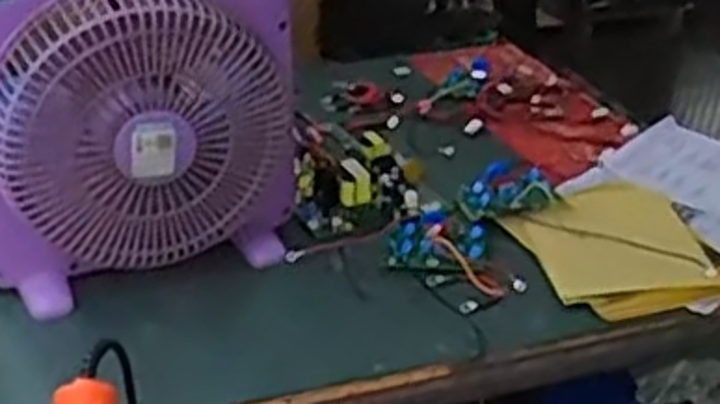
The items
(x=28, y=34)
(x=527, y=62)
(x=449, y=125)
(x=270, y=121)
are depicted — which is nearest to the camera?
(x=28, y=34)

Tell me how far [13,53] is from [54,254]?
19.0cm

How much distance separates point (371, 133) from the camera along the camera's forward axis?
1.291 metres

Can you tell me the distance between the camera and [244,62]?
1002mm

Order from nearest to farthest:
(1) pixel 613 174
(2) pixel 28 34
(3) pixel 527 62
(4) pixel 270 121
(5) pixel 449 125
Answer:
(2) pixel 28 34 < (4) pixel 270 121 < (1) pixel 613 174 < (5) pixel 449 125 < (3) pixel 527 62

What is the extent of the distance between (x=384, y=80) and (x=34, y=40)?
672mm

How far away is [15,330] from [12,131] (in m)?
0.183

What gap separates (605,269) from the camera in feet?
3.482

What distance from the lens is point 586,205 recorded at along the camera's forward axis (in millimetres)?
1149

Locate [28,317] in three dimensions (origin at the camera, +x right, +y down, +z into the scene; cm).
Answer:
(-29.6, 10.4, 103.8)

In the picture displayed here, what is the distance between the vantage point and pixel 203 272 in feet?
3.565

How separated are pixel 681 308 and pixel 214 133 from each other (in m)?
0.451

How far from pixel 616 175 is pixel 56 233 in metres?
0.609

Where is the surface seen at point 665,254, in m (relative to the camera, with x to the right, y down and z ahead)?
(0.296, 0.050, 1.081)

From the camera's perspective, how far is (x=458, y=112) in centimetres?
141.5

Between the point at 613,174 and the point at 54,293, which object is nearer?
the point at 54,293

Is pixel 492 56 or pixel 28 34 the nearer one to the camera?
pixel 28 34

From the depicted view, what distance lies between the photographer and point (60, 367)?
956 mm

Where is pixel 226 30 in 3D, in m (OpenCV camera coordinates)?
(-0.114, -0.147, 0.984)

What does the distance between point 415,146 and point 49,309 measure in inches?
19.70

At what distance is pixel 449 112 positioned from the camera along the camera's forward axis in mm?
1424

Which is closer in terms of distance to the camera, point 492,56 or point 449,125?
point 449,125

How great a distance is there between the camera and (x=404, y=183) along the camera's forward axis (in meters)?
1.201
